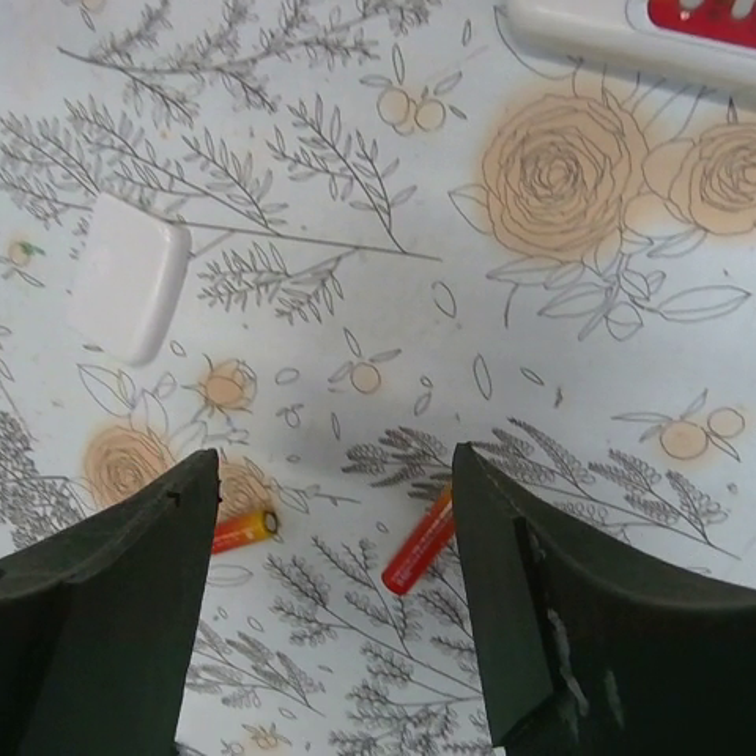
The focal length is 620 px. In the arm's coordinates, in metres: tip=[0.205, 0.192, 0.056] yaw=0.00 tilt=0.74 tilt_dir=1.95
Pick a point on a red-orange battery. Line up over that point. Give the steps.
Red-orange battery: at (240, 531)
Spot straight below the gripper: (382, 421)
Error right in the picture ≈ -0.046 m
Error up in the picture ≈ -0.039 m
Picture right, in the arm's axes = (cos(yaw), sin(yaw)) = (cos(0.00), sin(0.00)) = (1.000, 0.000)
Picture up, in the arm's axes = (-sin(yaw), cos(yaw)) = (0.000, 1.000)
Move = error right · picture right + error up · picture up = -0.046 · (1.000, 0.000) + (-0.039) · (0.000, 1.000) = (-0.046, -0.039) m
Goal = tip + move = (0.205, 0.192) + (-0.046, -0.039) = (0.159, 0.153) m
Distance to move = √((-0.046)² + (-0.039)²) = 0.060 m
Already lined up (within 0.02 m)? 0.060 ≥ 0.02, so no
